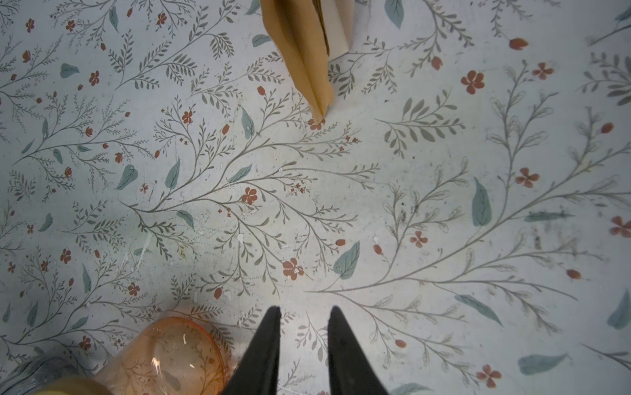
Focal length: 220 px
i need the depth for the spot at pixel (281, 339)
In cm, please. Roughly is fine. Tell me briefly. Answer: 20 centimetres from the camera.
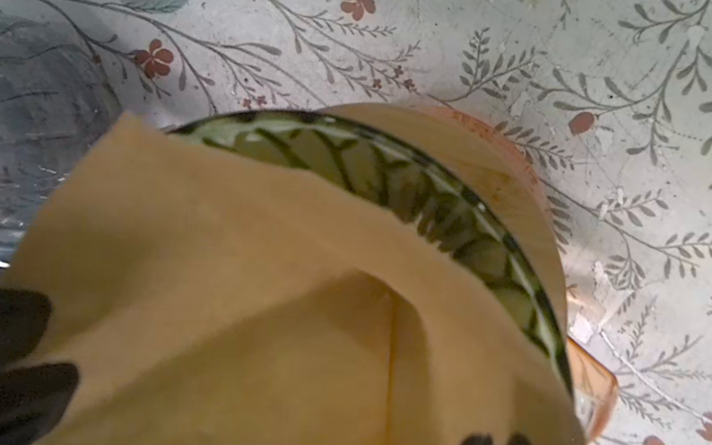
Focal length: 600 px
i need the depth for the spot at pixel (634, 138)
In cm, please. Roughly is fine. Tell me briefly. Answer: 22 centimetres from the camera.
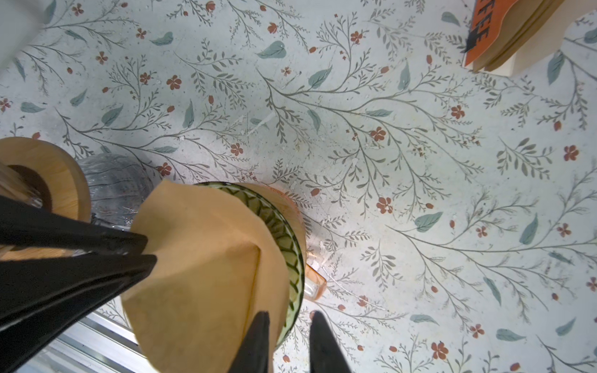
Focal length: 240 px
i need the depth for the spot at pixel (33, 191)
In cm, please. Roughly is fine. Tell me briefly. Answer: 17 centimetres from the camera.
